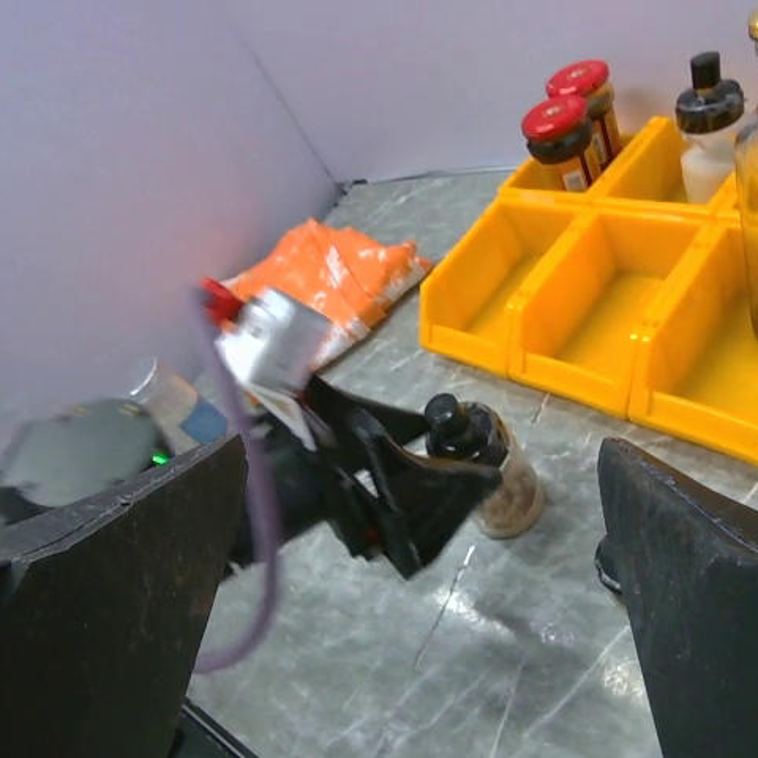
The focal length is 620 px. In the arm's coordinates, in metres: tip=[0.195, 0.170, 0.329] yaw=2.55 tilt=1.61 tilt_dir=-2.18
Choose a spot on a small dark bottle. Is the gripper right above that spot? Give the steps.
Small dark bottle: pixel (468, 433)
Where the gripper would land: (669, 739)
Error right in the image ≈ -0.072 m
Error up in the image ≈ 0.166 m
Image right, in the arm's axes = (cos(yaw), sin(yaw)) = (cos(2.55), sin(2.55)) = (-0.830, 0.558)
Image up, in the arm's axes = (-sin(yaw), cos(yaw)) = (-0.558, -0.830)
Move = error right · image right + error up · image up = -0.072 · (-0.830, 0.558) + 0.166 · (-0.558, -0.830) = (-0.033, -0.178) m
Target = tip + move = (0.195, 0.170) + (-0.033, -0.178) = (0.162, -0.008) m
Distance to move = √((-0.033)² + (-0.178)²) = 0.181 m
Lined up (within 0.02 m)? 0.181 ≥ 0.02, so no
